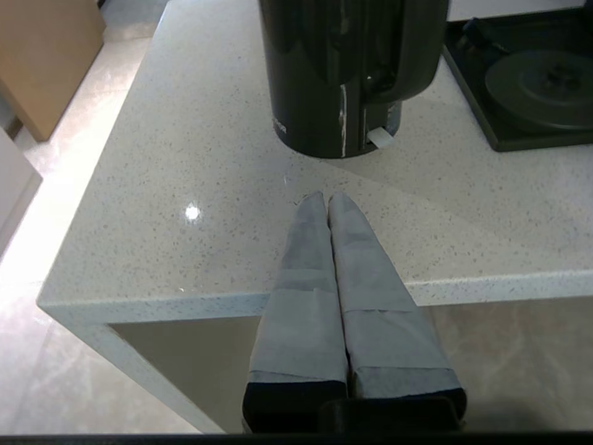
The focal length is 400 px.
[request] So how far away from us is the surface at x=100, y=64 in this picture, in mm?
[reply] 2725
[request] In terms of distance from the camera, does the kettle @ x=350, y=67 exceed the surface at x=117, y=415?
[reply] No
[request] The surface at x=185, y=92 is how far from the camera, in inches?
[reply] 20.2
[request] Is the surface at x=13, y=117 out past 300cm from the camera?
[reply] No
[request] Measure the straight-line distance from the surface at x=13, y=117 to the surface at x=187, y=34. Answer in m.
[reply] 2.014
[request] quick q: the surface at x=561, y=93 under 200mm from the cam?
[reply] No
